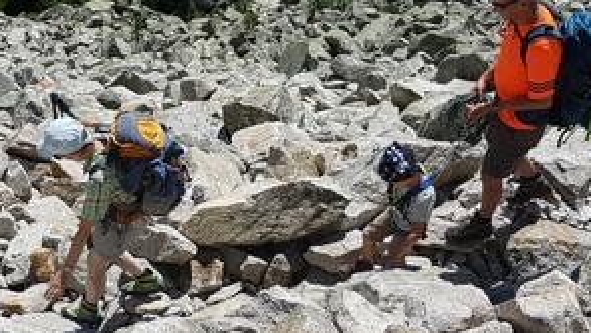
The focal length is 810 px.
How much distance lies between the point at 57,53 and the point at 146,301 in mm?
14958

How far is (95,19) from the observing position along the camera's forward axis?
26078mm

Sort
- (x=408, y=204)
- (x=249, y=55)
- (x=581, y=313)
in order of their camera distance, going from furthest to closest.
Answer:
(x=249, y=55), (x=408, y=204), (x=581, y=313)

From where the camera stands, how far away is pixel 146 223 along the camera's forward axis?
7844 millimetres

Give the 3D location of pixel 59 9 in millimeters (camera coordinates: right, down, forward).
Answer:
(-8716, -5805, 29438)

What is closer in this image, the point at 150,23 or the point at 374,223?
the point at 374,223

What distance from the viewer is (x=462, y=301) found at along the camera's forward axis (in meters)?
6.72

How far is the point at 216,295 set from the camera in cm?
797

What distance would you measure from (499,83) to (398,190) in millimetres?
1354

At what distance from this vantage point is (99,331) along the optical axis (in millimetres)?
7427

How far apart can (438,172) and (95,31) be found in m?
17.6

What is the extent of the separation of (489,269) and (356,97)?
277 inches

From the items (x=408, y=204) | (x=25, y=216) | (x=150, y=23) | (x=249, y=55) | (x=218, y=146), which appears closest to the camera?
(x=408, y=204)

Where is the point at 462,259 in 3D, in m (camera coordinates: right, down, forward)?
(1.67, 0.92, 8.28)

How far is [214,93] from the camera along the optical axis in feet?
49.3

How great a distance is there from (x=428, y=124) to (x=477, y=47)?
18.8 ft

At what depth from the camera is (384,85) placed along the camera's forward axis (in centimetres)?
1488

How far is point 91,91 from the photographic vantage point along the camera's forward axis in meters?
15.4

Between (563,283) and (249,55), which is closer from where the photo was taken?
(563,283)

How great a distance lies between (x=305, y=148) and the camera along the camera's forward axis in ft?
34.7

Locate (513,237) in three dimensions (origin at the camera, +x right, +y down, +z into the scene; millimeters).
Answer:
(2087, 674, 7968)

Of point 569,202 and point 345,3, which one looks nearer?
point 569,202

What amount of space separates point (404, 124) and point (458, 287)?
5.16 metres
